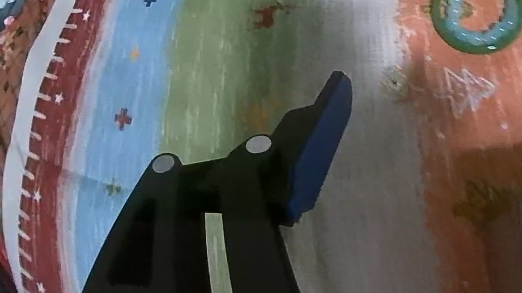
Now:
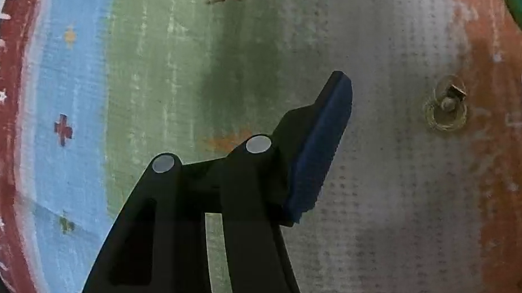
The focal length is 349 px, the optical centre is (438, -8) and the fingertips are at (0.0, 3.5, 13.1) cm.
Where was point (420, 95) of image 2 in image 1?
[378, 78]
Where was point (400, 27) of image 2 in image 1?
[367, 41]
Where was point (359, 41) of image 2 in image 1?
[342, 50]
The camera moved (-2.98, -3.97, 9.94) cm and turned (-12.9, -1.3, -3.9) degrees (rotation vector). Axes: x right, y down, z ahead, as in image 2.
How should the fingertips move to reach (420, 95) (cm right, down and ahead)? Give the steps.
In image 1: (378, 78)
Lens distortion: small
Corrected for the turn = (378, 78) rotated by (12.9, 1.3, 3.9) degrees = (385, -6)
Parallax in y = -6 − 95 = -101 px
Pixels from centre = -6 − (-8) = 2 px
Depth = (focal length × move down − pixels from centre × move ahead) ÷ parallax = (349 × (-3.97) − 2 × 9.94) ÷ (-101) = (-1385.53 − 19.88) ÷ (-101) = -1405.41 ÷ (-101) = 13.9 cm
Right of the camera ≈ -0.7 cm
Down from the camera ≈ 4.3 cm
From the fingertips = (right, down, depth) − fingertips = (-0.7, 4.3, 13.9) − (0.0, 3.5, 13.1) = (-0.7, 0.8, 0.8) cm
Would the fingertips close on that exact spot? maybe
